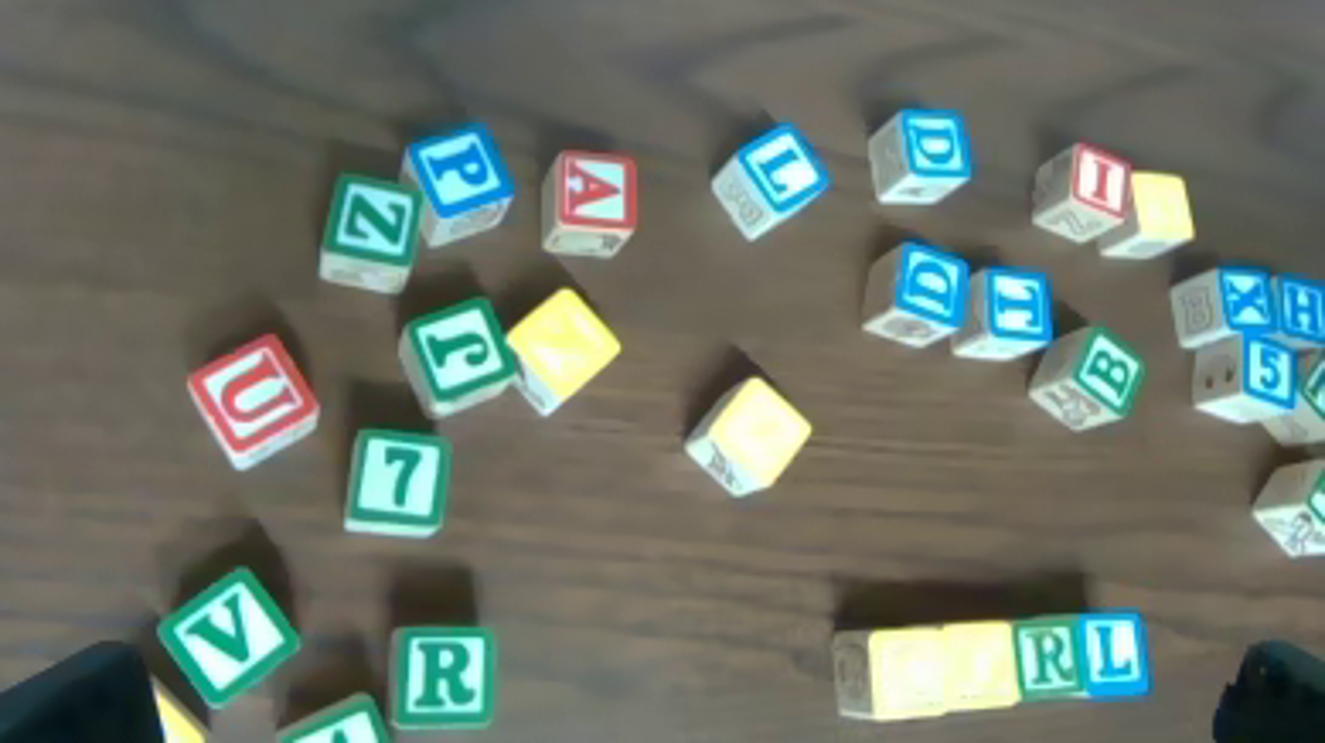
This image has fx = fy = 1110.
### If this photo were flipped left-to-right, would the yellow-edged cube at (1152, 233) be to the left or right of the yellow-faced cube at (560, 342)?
left

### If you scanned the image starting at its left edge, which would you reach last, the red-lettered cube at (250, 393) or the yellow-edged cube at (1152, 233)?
the yellow-edged cube

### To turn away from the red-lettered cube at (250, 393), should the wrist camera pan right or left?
right

